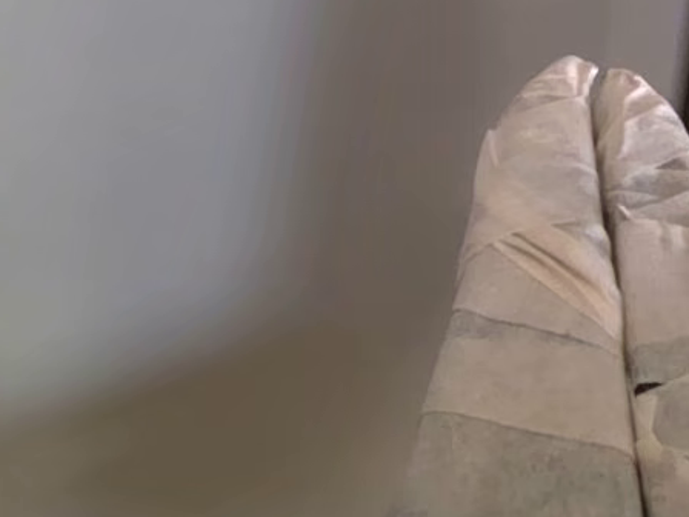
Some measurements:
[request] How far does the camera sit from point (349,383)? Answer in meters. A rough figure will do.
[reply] 0.55 meters
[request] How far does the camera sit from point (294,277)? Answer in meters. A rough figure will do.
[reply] 0.47 meters
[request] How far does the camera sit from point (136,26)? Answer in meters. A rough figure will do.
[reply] 0.34 meters
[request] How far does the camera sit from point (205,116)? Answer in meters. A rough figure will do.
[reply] 0.38 meters
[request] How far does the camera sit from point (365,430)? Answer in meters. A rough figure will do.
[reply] 0.59 meters
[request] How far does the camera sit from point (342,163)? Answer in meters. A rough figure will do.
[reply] 0.43 meters
